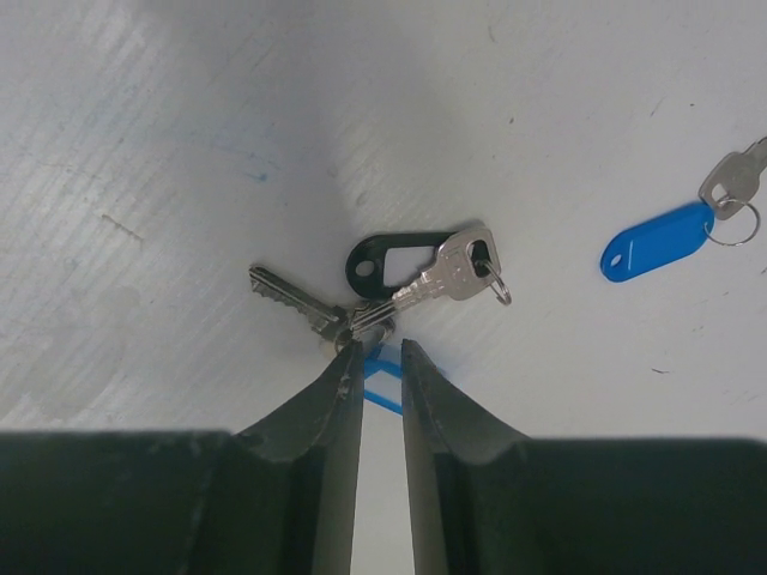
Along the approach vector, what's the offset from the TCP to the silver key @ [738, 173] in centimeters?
6.1
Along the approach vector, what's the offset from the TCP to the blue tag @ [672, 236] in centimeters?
4.7
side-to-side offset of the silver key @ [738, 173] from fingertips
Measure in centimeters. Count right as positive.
13.1
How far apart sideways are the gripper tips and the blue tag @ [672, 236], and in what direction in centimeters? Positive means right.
11.0
